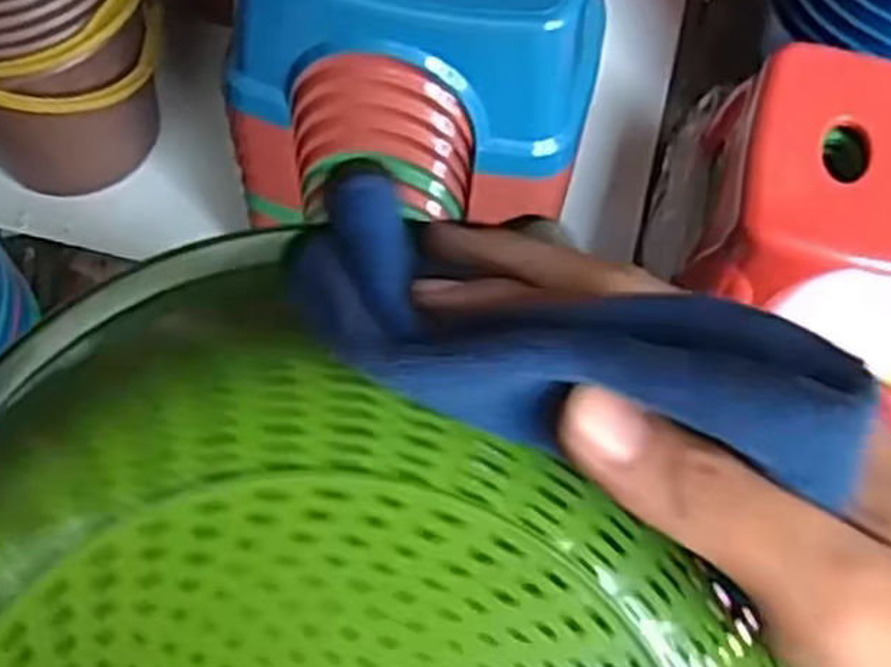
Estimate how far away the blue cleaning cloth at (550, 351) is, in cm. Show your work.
Edge pixels: (291, 251), (864, 458)
Actual size ~ 12.9 cm
Size in the image = sqrt((864 - 291)**2 + (458 - 251)**2) = 609 px
Focal length ~ 1060 px
Distance = focal length * actual size / size in the image = 1060 * 12.9 / 609 = 22.5 cm
